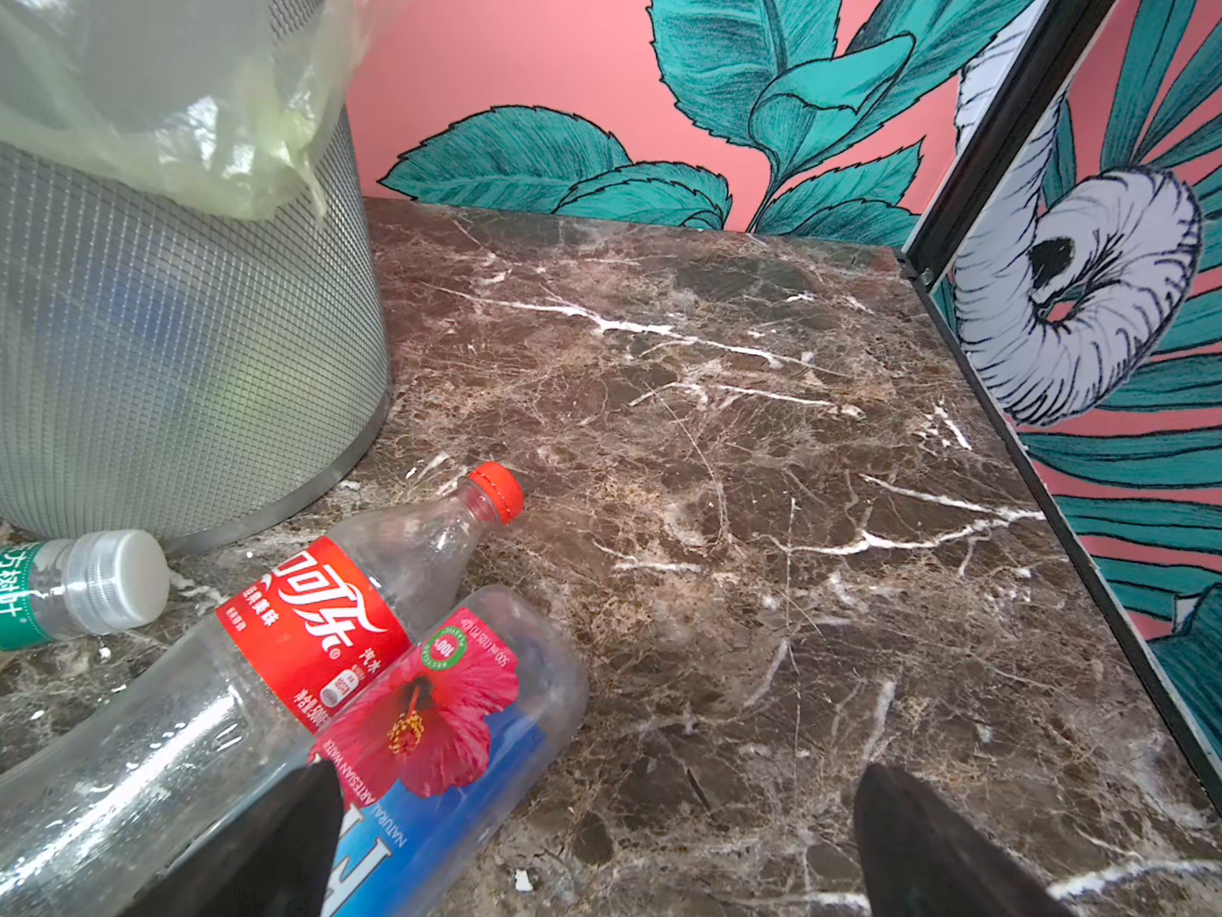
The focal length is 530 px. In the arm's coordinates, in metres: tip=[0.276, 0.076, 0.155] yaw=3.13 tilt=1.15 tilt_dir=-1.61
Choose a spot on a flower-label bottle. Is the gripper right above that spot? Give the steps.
Flower-label bottle: at (430, 742)
Spot straight below the gripper: (563, 883)
Error right in the picture ≈ -0.045 m
Error up in the picture ≈ 0.029 m
Picture right, in the arm's axes = (cos(yaw), sin(yaw)) = (cos(3.13), sin(3.13)) = (-1.000, 0.012)
Picture up, in the arm's axes = (-sin(yaw), cos(yaw)) = (-0.012, -1.000)
Move = error right × picture right + error up × picture up = -0.045 × (-1.000, 0.012) + 0.029 × (-0.012, -1.000) = (0.045, -0.030) m
Goal = tip + move = (0.276, 0.076) + (0.045, -0.030) = (0.321, 0.046) m
Distance to move = √(0.045² + (-0.030)²) = 0.054 m
Lined up (within 0.02 m)? 0.054 ≥ 0.02, so no
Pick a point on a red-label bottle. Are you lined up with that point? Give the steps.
Red-label bottle: at (312, 634)
Spot straight below the gripper: (563, 883)
Error right in the picture ≈ -0.096 m
Error up in the picture ≈ 0.065 m
Picture right, in the arm's axes = (cos(yaw), sin(yaw)) = (cos(3.13), sin(3.13)) = (-1.000, 0.012)
Picture up, in the arm's axes = (-sin(yaw), cos(yaw)) = (-0.012, -1.000)
Move = error right × picture right + error up × picture up = -0.096 × (-1.000, 0.012) + 0.065 × (-0.012, -1.000) = (0.095, -0.066) m
Goal = tip + move = (0.276, 0.076) + (0.095, -0.066) = (0.371, 0.010) m
Distance to move = √(0.095² + (-0.066)²) = 0.116 m
Lined up (within 0.02 m)? 0.116 ≥ 0.02, so no
